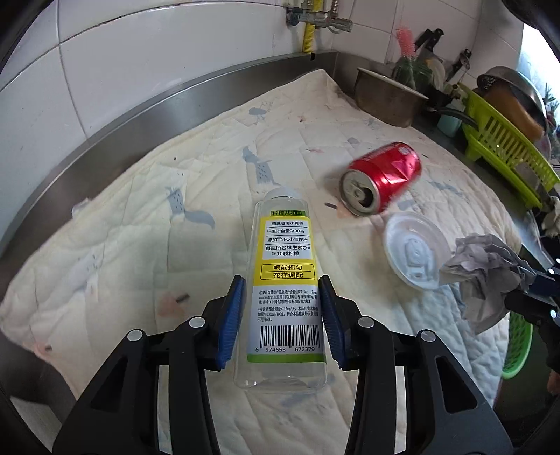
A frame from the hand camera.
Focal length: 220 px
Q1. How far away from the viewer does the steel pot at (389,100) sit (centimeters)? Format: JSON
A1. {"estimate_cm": 36.1}

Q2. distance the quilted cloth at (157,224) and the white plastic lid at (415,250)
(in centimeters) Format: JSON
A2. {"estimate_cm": 28.6}

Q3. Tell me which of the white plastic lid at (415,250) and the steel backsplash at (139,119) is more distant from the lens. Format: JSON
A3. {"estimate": "white plastic lid"}

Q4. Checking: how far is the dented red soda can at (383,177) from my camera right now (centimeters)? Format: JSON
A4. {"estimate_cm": 19.3}

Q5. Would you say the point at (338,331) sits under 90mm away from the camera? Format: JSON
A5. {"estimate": true}

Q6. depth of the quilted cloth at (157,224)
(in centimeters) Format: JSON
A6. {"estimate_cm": 20.3}

